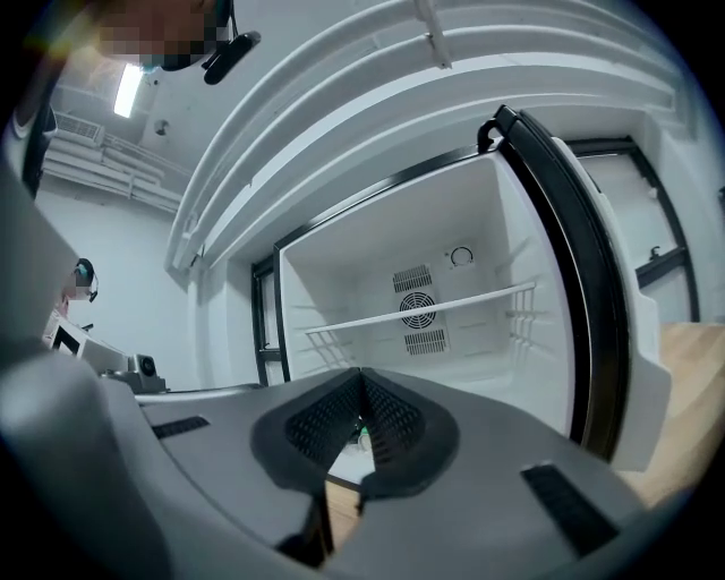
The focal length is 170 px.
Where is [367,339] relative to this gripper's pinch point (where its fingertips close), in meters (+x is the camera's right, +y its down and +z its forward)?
(0.016, 0.082, 0.315)

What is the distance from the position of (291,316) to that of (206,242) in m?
1.887

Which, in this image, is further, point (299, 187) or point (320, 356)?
point (299, 187)

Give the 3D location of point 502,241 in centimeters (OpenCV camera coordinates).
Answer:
(20.6, -6.6, 20.9)

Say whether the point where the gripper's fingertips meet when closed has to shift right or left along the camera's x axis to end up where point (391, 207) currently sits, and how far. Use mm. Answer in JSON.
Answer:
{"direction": "right", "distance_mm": 46}

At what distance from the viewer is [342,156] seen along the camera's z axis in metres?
0.817

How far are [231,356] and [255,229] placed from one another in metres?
1.064

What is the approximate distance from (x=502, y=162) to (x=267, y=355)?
173.3 centimetres

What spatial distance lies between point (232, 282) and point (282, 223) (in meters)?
0.803

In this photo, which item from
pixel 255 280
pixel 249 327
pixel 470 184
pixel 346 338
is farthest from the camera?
pixel 255 280

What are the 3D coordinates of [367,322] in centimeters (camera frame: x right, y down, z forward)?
(0.5, 5.1, 23.7)

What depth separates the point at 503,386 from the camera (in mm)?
257

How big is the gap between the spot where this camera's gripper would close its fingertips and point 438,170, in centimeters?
22.8

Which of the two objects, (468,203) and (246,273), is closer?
(468,203)

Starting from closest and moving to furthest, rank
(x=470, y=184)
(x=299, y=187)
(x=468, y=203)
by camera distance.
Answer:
(x=470, y=184)
(x=468, y=203)
(x=299, y=187)

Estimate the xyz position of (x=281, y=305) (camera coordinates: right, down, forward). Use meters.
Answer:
(-0.145, 0.034, 0.283)

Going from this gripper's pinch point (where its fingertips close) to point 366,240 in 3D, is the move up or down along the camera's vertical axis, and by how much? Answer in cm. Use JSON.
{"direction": "up", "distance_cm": 13.6}

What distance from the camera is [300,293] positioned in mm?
316

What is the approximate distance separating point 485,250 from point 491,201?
0.132 metres

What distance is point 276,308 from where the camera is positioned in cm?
28.8

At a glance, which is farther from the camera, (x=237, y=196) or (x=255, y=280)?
(x=255, y=280)

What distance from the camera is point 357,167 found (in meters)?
0.753

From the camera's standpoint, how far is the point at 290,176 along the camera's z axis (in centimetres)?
95.0

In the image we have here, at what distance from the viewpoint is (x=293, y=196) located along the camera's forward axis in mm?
963

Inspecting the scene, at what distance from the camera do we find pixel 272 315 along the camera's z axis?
1416 millimetres

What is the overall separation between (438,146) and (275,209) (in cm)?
106.3

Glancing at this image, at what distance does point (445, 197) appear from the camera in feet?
0.694
